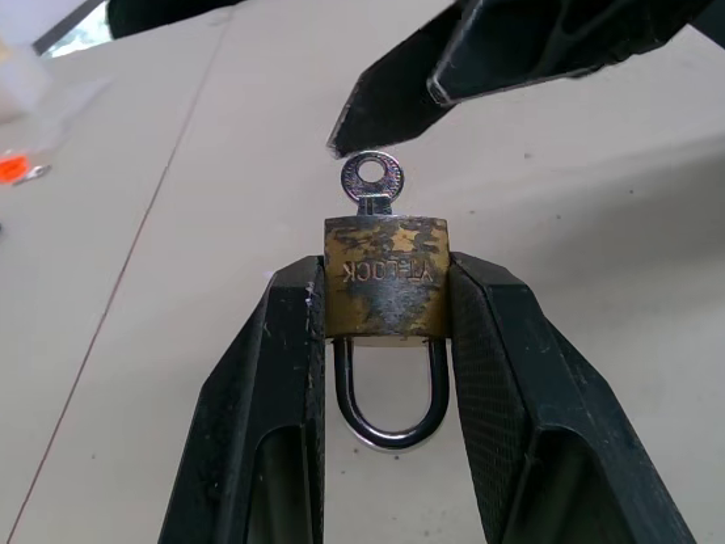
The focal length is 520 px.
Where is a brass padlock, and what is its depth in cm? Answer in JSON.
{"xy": [386, 261], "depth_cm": 9.0}
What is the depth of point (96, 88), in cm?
54.5
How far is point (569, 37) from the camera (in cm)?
9.1
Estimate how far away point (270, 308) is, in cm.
7.6
